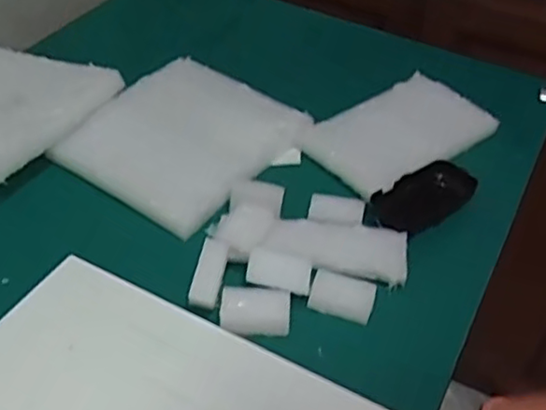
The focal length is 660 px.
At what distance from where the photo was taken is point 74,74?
0.725 meters

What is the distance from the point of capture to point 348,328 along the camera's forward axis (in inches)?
20.92

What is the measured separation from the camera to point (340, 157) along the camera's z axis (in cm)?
67.4

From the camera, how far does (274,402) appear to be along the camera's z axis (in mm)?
475

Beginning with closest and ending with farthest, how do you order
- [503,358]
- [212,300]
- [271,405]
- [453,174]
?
[271,405] → [212,300] → [453,174] → [503,358]

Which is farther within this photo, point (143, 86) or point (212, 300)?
point (143, 86)

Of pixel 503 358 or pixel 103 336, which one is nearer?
pixel 103 336

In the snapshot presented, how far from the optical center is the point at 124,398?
0.474 metres

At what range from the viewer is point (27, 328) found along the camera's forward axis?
517 mm

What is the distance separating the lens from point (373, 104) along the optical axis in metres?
0.726

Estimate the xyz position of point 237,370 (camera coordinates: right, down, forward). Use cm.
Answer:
(-2.6, 12.1, 48.9)

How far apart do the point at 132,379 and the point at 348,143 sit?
1.071 ft

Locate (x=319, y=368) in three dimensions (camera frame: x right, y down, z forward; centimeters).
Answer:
(3.5, 12.3, 49.9)

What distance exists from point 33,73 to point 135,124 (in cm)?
13.0

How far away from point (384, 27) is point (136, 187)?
0.452 meters

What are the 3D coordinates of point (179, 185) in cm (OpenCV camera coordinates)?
(-9.7, -2.0, 68.7)

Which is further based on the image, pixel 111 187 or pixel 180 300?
pixel 111 187

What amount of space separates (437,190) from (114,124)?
340 mm

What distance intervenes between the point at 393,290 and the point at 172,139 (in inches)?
11.63

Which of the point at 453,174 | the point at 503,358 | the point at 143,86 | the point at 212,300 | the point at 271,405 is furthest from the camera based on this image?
the point at 503,358

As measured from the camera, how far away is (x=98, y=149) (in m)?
0.677

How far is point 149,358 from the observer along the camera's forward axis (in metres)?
0.495

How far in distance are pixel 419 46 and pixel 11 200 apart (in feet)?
1.824
